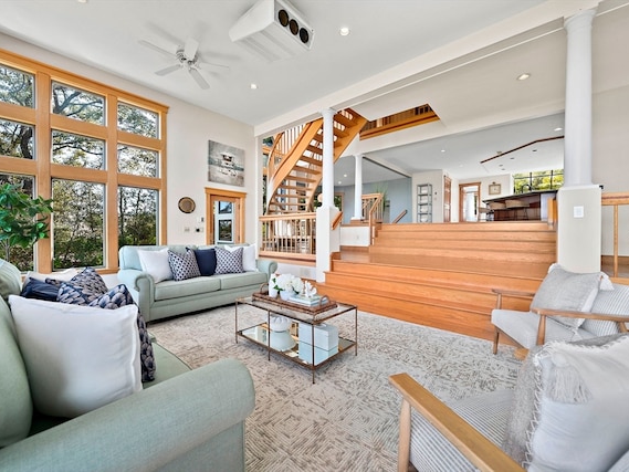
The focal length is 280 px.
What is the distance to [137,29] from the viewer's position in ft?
10.9

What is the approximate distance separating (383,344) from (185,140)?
4.89 m

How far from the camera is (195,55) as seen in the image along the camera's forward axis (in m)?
3.63

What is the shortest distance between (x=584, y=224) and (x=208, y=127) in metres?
5.90

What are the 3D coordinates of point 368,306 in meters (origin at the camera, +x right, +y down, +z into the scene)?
(0.76, 0.99, 3.88)

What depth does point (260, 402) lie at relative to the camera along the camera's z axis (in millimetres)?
1837

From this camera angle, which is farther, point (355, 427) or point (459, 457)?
point (355, 427)

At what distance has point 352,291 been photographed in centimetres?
417

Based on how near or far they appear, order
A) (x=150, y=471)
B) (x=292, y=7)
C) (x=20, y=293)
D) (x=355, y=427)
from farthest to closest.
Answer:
(x=292, y=7)
(x=355, y=427)
(x=20, y=293)
(x=150, y=471)

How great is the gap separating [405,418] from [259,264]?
3.83 meters

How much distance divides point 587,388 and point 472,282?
3.12m

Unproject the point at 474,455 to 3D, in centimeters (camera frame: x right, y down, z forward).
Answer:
(40, 56, 70)

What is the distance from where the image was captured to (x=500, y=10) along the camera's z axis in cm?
290

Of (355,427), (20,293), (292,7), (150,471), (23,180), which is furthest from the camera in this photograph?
(23,180)

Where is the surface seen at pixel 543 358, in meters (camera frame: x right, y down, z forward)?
(0.53, 0.28, 0.64)

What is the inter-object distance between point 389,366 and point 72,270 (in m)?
4.08

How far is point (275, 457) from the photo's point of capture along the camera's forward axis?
1416 millimetres

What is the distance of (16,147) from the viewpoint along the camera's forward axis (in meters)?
3.69

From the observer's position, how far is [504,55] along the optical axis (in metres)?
3.54

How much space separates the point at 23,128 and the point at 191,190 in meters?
2.28

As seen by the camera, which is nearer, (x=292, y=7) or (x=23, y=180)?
(x=292, y=7)

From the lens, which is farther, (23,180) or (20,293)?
(23,180)

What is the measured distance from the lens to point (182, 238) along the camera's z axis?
5.25m
